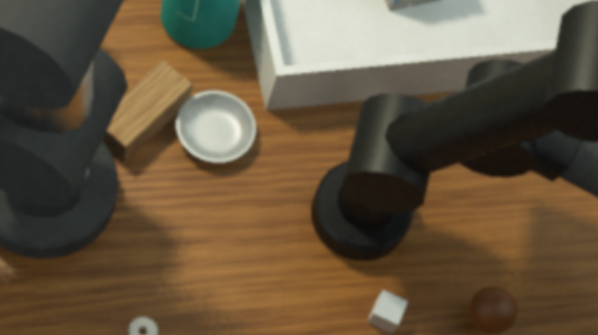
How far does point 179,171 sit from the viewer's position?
1.375 meters

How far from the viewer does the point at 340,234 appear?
1.337 metres

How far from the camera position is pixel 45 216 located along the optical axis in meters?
1.290

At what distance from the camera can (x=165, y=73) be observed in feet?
4.510

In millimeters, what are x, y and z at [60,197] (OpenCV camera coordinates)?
(-207, 26, 1179)

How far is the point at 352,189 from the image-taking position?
124.6 cm

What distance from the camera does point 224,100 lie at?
1.404 m

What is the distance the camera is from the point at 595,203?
56.74 inches

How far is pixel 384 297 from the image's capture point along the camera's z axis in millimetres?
1326

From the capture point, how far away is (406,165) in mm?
1211
